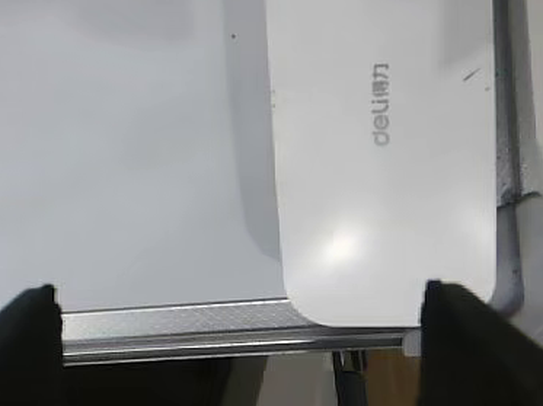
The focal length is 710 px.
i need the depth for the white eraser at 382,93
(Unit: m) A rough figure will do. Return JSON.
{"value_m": 0.21}

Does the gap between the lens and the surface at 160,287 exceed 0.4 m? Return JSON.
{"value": false}

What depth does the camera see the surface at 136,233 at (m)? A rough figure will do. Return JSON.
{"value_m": 0.26}

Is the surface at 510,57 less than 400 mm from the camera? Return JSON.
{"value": true}

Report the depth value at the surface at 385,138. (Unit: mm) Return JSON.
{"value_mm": 210}

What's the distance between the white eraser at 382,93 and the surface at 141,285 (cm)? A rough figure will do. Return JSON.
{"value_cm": 12}

